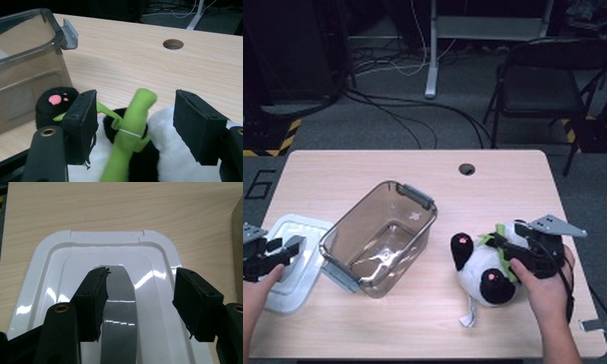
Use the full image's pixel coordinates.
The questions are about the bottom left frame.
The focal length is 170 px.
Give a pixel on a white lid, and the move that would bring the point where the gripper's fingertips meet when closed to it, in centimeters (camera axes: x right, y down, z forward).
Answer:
(57, 258), offset (-9.0, -2.5, 8.7)

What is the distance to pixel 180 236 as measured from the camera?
229 millimetres

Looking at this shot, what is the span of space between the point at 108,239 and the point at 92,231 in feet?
0.109

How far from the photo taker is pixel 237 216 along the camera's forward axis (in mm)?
245

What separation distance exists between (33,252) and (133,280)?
0.414 ft

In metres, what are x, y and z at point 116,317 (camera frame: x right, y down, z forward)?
(-0.003, 0.026, 0.097)

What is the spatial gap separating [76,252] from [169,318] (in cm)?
13.2

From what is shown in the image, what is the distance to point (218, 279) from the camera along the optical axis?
0.629ft

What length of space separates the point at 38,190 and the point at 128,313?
0.275 m

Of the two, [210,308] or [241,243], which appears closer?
[210,308]

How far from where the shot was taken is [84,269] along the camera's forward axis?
0.632ft

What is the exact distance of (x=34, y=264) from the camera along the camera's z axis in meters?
0.184

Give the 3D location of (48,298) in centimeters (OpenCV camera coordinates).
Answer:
(-7.5, 2.6, 17.2)

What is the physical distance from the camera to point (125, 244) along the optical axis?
20.8 cm

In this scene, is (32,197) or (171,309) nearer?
(171,309)

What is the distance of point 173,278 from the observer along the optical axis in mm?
181

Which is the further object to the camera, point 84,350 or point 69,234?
point 69,234

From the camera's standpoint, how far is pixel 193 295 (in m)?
0.079
